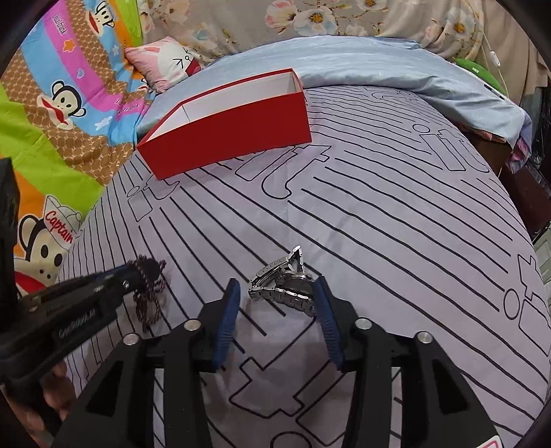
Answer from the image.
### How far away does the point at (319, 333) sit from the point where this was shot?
12.1 cm from the camera.

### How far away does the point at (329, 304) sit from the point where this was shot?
9.1 cm from the camera.

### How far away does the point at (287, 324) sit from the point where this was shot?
13.0 cm from the camera.

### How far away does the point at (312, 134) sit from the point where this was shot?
25.1 cm from the camera.

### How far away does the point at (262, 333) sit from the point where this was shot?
13.0 cm from the camera.

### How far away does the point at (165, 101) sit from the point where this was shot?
53.6 cm from the camera.

